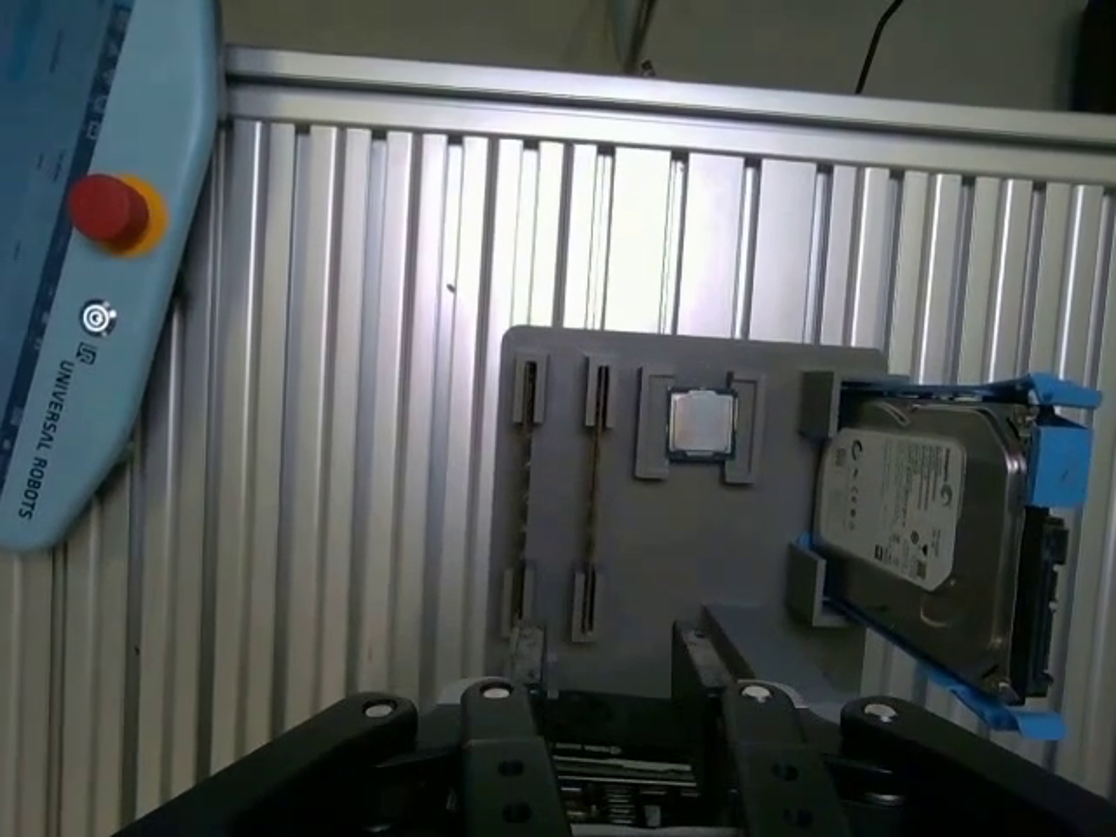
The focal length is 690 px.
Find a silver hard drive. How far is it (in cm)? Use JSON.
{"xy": [923, 523], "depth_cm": 26.9}
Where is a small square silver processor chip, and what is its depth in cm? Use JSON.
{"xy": [700, 422], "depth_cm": 35.3}
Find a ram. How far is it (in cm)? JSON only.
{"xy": [590, 506], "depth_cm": 36.3}
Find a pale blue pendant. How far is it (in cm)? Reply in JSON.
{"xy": [89, 260], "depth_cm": 31.8}
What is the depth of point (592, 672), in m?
0.371
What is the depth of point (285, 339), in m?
0.361
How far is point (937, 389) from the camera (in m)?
0.269
